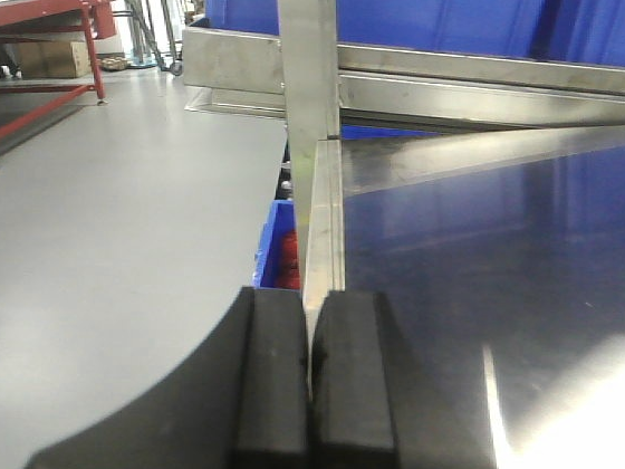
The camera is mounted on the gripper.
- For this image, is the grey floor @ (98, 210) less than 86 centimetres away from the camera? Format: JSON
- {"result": false}
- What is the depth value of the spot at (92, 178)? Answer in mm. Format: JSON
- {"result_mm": 2445}
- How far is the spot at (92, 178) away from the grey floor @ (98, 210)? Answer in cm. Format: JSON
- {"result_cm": 36.6}
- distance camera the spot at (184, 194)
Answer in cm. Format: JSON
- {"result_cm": 224.3}
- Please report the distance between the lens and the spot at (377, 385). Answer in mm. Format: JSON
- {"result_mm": 84}
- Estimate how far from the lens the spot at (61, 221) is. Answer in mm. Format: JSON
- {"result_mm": 2071}
